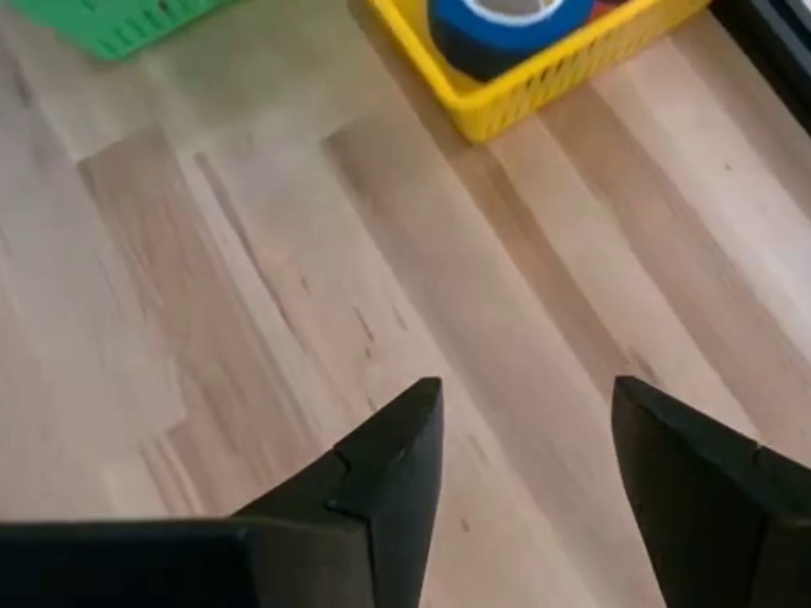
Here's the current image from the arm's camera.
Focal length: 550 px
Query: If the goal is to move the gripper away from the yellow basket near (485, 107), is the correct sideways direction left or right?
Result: Right.
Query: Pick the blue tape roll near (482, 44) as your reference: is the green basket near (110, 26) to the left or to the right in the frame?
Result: Left.
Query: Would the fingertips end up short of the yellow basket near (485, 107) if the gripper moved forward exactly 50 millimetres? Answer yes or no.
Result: Yes.
